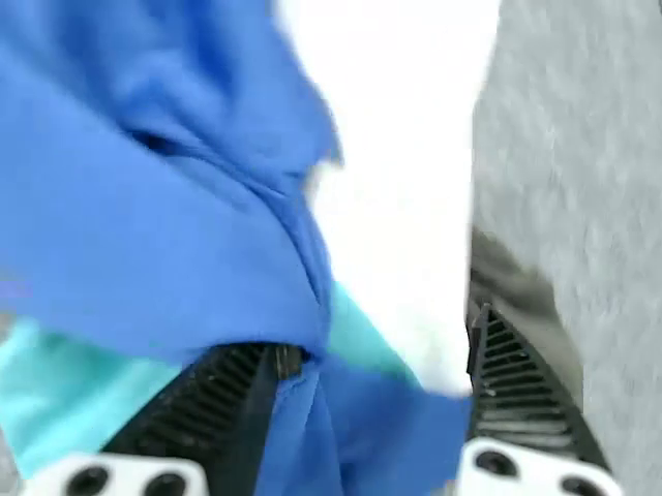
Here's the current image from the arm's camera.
What's the camera depth reading for pixel (657, 385)? Measure in centimetres. 25.3
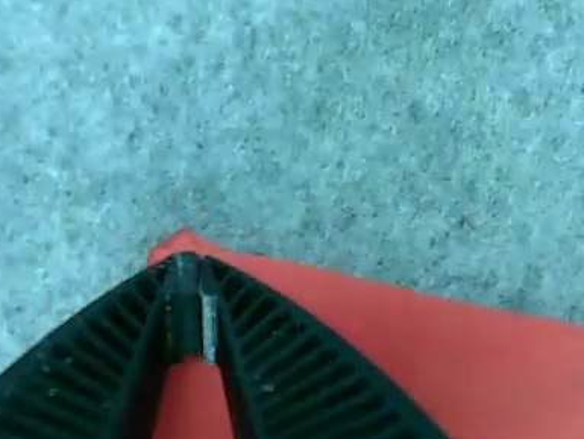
What's the camera depth reading for pixel (346, 22)? Measure in centimetres. 13.1
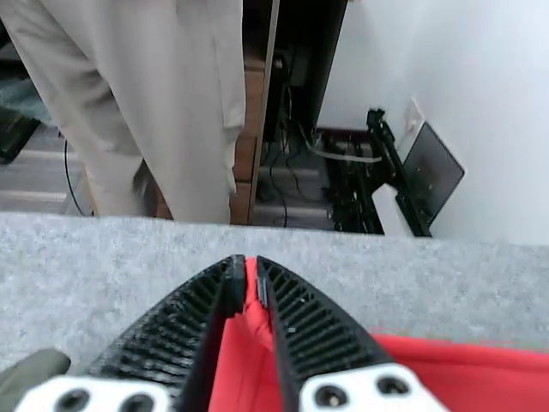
What's the camera depth reading for pixel (270, 173)? Measure in centimetres. 145.8
